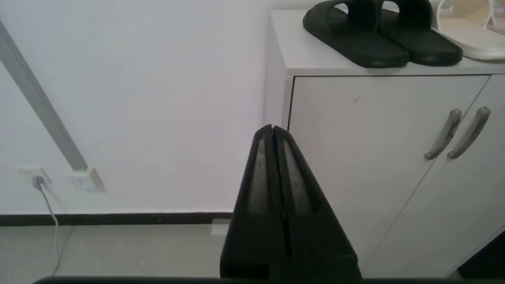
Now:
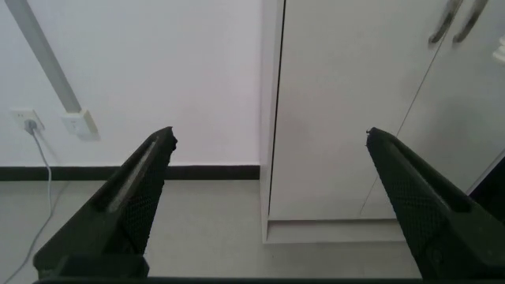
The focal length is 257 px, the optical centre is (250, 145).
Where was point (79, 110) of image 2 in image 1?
[85, 169]
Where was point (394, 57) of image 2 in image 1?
[393, 168]
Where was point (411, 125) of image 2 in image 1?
[408, 214]
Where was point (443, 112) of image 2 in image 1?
[439, 203]
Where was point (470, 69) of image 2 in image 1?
[466, 174]
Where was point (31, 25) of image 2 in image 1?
[38, 101]
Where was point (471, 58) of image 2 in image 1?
[467, 166]
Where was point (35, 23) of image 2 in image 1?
[42, 98]
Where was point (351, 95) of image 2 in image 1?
[351, 196]
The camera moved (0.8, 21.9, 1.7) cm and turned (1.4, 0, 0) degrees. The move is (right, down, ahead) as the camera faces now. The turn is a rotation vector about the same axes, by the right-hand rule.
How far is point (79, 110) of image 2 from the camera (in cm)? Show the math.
In image 1: (85, 169)
Lens distortion: small
With the camera's turn undone = (85, 169) rotated by (-1.4, 0, 0) degrees = (85, 175)
Shift in y = 175 - 110 = 65 px
Pixels from centre = 175 - 145 = 30 px
Depth = (focal length * move down - pixels from centre * move ahead) / shift = (257 * 21.9 - 30 * 1.7) / 65 = (5628.3 - 51) / 65 = 5577.3 / 65 = 85.8 cm
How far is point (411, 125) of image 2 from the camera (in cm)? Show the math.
In image 1: (408, 214)
Lens distortion: small
With the camera's turn undone = (408, 214) rotated by (-1.4, 0, 0) degrees = (409, 221)
Shift in y = 221 - 125 = 96 px
Pixels from centre = 221 - 145 = 76 px
Depth = (focal length * move down - pixels from centre * move ahead) / shift = (257 * 21.9 - 76 * 1.7) / 96 = (5628.3 - 129.2) / 96 = 5499.1 / 96 = 57.3 cm
